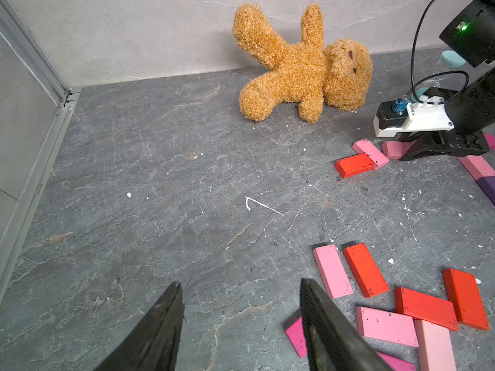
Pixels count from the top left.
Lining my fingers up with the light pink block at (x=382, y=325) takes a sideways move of 6.3in to the right.
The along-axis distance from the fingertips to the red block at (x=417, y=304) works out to 3.7in.
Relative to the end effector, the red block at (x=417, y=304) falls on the right.
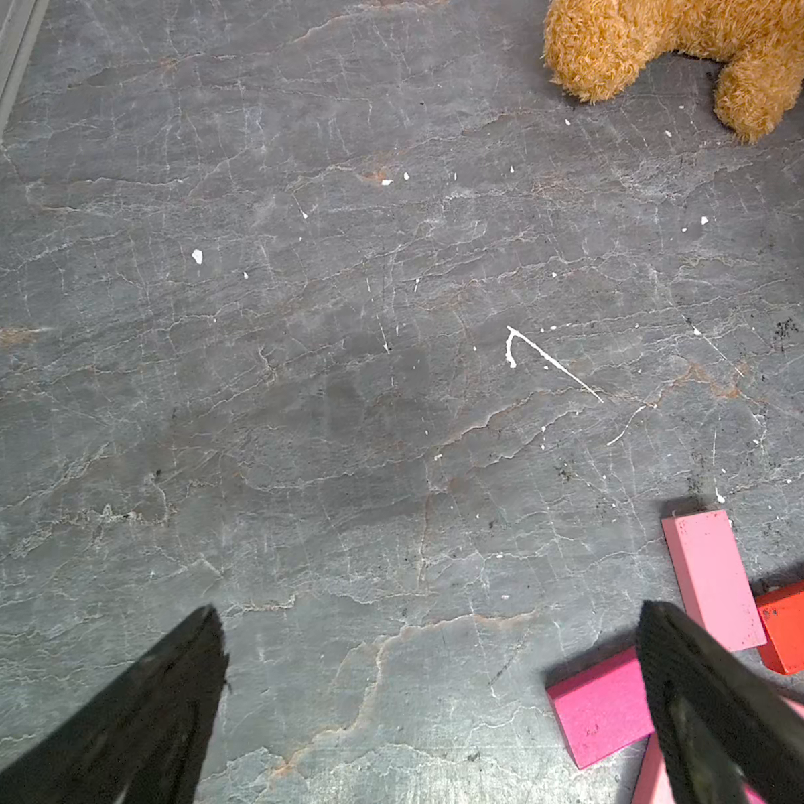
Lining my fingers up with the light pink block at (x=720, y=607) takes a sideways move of 5.4in to the right.
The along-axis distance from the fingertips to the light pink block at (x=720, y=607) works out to 3.3in.
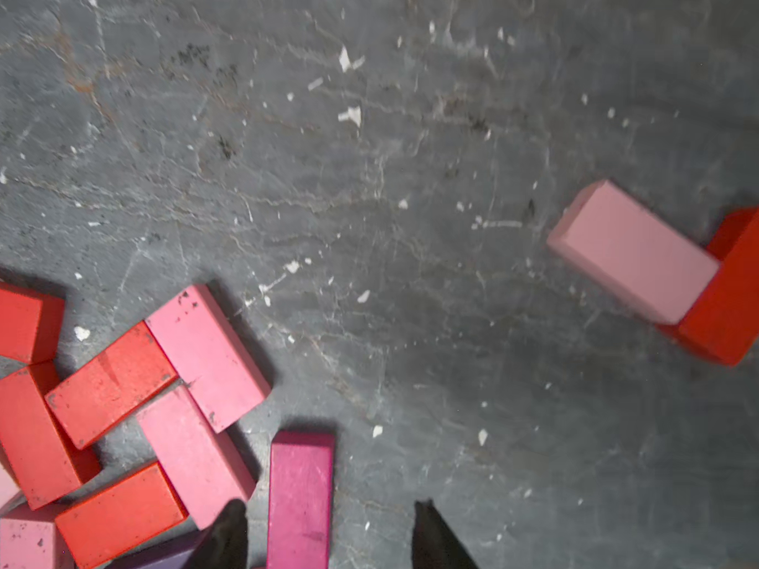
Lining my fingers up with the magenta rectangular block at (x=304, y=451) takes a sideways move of 0.6in to the left.
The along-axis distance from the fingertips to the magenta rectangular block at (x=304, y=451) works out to 2.5in.
